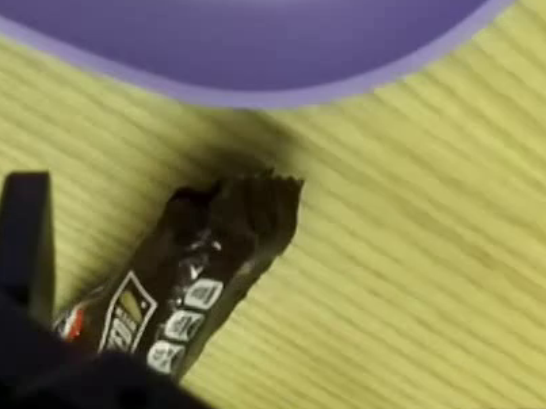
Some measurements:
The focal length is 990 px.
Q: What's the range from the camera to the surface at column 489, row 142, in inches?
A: ~9.3 in
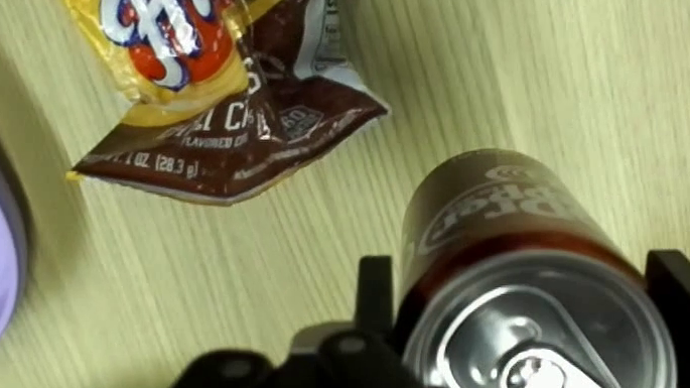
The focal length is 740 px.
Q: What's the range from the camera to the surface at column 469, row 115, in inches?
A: ~11.8 in
